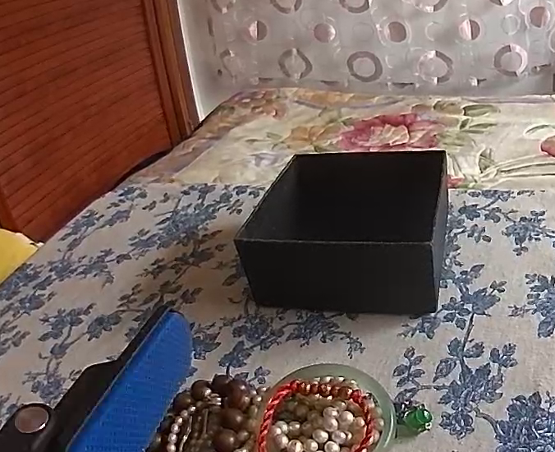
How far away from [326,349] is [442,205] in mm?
126

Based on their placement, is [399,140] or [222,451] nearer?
[222,451]

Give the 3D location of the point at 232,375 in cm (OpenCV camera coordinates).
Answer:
(-3.1, 9.2, 30.6)

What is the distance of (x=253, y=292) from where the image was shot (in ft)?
1.152

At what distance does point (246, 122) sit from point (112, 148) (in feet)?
1.294

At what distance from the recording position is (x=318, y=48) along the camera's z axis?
2.220m

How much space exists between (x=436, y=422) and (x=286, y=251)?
0.451 feet

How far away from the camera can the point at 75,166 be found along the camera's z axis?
117.7 cm

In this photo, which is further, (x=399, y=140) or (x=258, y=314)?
(x=399, y=140)

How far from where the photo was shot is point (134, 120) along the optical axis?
137.6 centimetres

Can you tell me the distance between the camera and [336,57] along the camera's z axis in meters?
2.214

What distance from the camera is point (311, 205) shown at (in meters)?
0.428

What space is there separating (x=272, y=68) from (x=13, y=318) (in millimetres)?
2129

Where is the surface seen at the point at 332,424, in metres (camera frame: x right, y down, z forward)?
(0.023, 0.099, 0.239)

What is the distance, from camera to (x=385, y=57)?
2125 mm

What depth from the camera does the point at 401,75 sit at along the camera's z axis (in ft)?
7.028

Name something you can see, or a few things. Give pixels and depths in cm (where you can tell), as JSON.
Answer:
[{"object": "red cord bracelet", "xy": [319, 427]}, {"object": "small green charm", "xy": [418, 415], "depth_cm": 23.6}, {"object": "pale green jade bangle", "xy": [381, 394]}, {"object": "open black box", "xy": [348, 230]}, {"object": "brown wooden bead bracelet", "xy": [204, 440]}]

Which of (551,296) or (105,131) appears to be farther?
(105,131)
